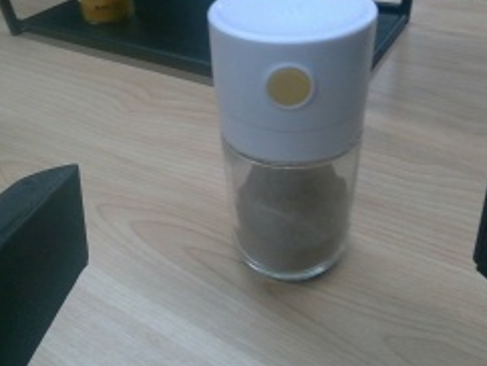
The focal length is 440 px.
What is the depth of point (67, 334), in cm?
21.5
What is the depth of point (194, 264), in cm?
24.7
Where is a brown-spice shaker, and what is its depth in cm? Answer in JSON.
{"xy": [292, 125], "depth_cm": 16.4}
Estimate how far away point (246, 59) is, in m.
0.15
